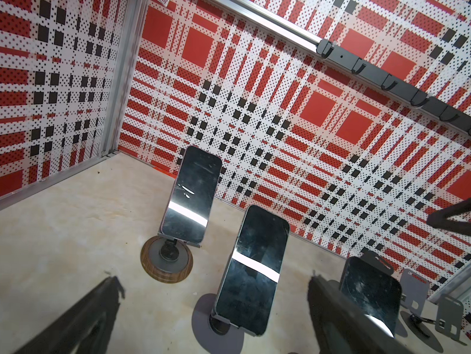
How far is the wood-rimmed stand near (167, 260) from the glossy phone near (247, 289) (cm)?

My estimate is 14.8 cm.

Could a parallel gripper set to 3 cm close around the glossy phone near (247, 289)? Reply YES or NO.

NO.

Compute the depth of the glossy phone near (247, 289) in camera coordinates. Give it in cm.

Roughly 26.2 cm from the viewpoint.

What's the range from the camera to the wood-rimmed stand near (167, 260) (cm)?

Looks like 34.1 cm.

